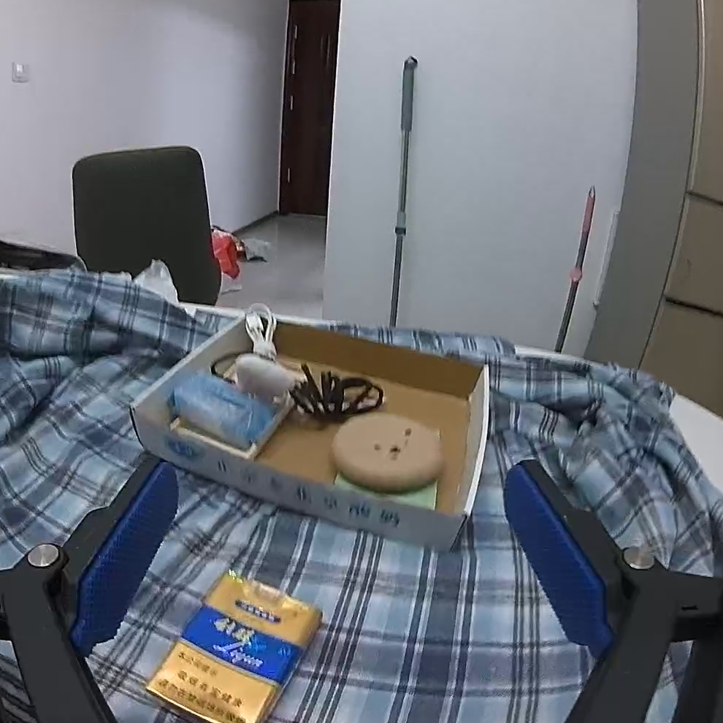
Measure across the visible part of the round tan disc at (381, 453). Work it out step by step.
Real size ~ 8.0 cm
Edges: (332, 459), (443, 447)
Apparent size = sqrt((443 - 332)**2 + (459 - 447)**2) = 112 px
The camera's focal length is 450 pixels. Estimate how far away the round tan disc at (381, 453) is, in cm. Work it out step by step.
Depth = focal length * real size / apparent size = 450 * 8.0 / 112 = 32.1 cm
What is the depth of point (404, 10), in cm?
111.0
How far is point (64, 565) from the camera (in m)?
0.064
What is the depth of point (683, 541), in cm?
22.7
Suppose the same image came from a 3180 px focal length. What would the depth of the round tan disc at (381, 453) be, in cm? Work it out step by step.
Depth = focal length * real size / apparent size = 3180 * 8.0 / 112 = 227.1 cm
